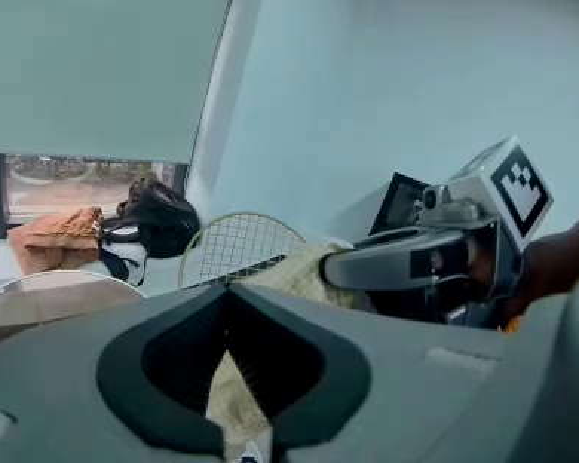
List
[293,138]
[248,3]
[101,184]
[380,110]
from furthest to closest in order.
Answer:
[380,110]
[293,138]
[101,184]
[248,3]

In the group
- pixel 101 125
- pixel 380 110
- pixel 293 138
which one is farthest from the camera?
pixel 380 110

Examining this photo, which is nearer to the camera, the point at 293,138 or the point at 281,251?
the point at 293,138

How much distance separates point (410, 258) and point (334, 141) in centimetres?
168.7

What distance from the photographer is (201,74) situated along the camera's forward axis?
2.664 ft

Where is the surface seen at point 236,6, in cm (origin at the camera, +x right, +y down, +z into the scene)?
(-19.2, -107.2, 71.8)

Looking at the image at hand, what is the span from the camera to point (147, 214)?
2.471 feet

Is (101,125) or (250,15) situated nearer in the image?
(101,125)

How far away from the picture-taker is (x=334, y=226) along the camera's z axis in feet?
5.97

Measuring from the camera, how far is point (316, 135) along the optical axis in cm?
152.5

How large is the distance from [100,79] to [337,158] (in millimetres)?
1594

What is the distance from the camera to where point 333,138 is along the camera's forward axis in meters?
1.67

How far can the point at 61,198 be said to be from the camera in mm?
766

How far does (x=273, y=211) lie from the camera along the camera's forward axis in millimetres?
1523

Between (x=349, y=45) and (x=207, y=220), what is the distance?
165.7 centimetres

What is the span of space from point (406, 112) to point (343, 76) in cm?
53.8

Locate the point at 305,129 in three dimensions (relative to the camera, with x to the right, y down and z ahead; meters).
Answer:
(0.122, -0.648, 1.372)

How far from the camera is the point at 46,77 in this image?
13.32 inches

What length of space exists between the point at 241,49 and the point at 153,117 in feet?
1.67

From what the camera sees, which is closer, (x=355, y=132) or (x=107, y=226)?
(x=107, y=226)

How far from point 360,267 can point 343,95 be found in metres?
1.77

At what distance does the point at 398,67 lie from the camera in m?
1.31

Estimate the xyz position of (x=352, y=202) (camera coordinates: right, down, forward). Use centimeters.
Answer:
(47.6, -20.5, 171.2)
